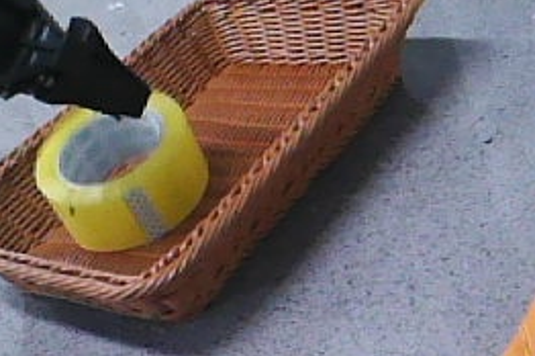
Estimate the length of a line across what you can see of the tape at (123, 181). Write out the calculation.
Real span ≈ 10.4 cm
Edges: (52, 201), (195, 137)
Apparent span = √((195 - 52)² + (201 - 137)²) = 157 px
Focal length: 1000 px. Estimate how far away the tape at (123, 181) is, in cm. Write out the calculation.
Depth = focal length · real span / apparent span = 1000 · 10.4 / 157 = 66.2 cm
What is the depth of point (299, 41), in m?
0.797
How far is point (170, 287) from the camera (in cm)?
56.0
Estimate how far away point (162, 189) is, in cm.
65.7
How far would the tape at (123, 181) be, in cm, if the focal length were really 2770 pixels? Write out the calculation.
Depth = focal length · real span / apparent span = 2770 · 10.4 / 157 = 183.5 cm
